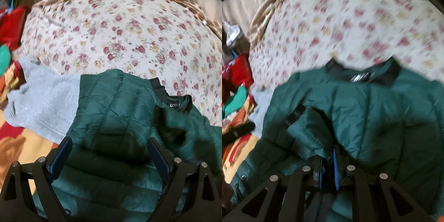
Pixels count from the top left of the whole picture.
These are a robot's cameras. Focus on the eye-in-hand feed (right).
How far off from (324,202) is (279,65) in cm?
50.1

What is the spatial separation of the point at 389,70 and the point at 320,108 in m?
0.152

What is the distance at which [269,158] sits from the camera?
0.171 meters

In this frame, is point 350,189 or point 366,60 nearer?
point 350,189

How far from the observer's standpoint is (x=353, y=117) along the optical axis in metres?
0.120

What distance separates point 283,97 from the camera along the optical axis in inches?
9.25

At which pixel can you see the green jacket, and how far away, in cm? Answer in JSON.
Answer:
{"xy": [384, 111], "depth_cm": 13.6}

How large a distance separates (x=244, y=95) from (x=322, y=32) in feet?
1.764

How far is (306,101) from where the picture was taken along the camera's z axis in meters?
0.172

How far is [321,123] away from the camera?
0.399 feet

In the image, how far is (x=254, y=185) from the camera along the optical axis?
4.91 inches

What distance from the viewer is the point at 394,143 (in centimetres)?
10.4

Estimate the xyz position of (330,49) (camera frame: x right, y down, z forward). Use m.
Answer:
(-0.003, -0.175, 0.263)

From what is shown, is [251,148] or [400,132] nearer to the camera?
[400,132]

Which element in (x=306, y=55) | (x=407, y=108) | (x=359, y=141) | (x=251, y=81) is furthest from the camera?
(x=251, y=81)

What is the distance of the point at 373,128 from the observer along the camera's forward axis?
0.373 feet

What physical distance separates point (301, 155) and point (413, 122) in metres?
0.193

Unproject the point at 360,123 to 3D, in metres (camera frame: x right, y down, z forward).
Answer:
(0.031, 0.013, 0.114)
